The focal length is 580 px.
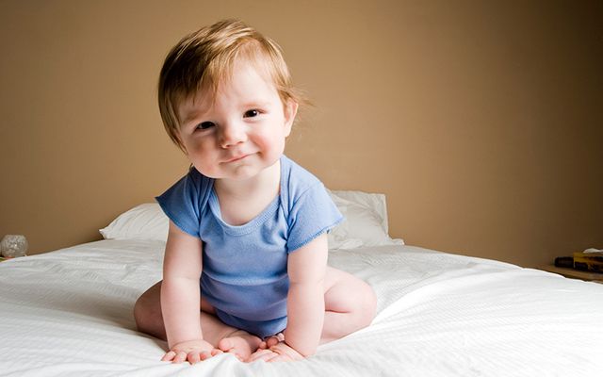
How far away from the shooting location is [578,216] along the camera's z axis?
143 inches

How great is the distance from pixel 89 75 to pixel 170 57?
96.5 inches

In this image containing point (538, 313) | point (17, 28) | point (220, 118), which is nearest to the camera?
point (220, 118)

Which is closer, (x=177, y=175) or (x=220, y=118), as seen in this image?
(x=220, y=118)

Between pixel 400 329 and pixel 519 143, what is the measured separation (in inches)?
108

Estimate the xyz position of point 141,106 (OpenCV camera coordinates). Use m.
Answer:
(-0.88, -0.45, 3.18)

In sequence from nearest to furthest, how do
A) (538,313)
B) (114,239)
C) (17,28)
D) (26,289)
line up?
(538,313) < (26,289) < (114,239) < (17,28)

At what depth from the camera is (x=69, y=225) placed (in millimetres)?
3188

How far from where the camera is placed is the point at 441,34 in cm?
343

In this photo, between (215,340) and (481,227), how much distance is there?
2.71 m

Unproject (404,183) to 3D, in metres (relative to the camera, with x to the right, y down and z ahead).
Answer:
(0.61, -0.03, 3.41)

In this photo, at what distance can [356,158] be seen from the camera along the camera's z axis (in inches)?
132

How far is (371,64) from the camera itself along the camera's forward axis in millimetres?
3359

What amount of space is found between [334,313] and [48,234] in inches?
99.1

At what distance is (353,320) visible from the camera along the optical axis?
1.14 m

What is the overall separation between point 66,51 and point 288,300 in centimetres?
266

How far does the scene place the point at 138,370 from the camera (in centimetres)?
82

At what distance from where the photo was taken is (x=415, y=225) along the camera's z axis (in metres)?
3.42

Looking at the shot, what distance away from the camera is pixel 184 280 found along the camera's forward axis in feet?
3.35

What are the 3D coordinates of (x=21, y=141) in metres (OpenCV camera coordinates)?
(-1.54, -0.26, 3.17)

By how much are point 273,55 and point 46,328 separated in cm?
61

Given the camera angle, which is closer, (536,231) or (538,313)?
(538,313)

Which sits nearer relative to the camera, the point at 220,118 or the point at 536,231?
the point at 220,118
